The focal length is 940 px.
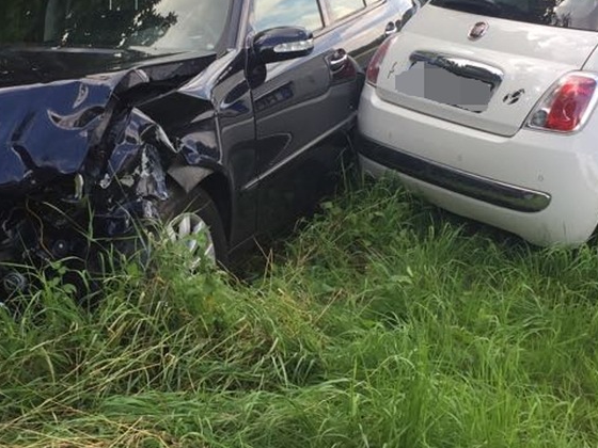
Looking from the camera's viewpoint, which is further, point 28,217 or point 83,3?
point 83,3

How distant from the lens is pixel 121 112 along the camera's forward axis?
3.16 m

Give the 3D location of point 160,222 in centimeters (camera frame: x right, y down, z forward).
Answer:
(-45, 0, 307)

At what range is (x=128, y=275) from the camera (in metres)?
2.90

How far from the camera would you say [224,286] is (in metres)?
3.09

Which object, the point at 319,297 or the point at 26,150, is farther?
the point at 319,297

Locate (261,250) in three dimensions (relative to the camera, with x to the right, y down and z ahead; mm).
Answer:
(-174, 116, 4276)

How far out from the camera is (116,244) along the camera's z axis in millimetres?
2949

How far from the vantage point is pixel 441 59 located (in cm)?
439

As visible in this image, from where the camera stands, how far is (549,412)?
9.71ft

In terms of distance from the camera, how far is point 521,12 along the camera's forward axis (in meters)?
4.35

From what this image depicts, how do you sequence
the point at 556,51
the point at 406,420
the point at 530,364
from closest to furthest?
the point at 406,420, the point at 530,364, the point at 556,51

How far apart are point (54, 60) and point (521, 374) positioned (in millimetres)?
1993

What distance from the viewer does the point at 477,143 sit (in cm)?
408

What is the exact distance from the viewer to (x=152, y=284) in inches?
116

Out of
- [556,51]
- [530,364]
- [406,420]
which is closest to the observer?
[406,420]

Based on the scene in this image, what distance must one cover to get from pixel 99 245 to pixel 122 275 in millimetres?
125

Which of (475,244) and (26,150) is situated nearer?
(26,150)

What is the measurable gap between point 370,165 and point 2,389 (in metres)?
2.45

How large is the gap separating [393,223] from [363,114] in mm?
695

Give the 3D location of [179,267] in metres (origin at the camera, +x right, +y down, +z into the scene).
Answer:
(-0.38, 0.14, 2.99)

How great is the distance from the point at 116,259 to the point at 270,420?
72 centimetres

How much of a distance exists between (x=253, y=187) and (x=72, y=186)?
1128 millimetres
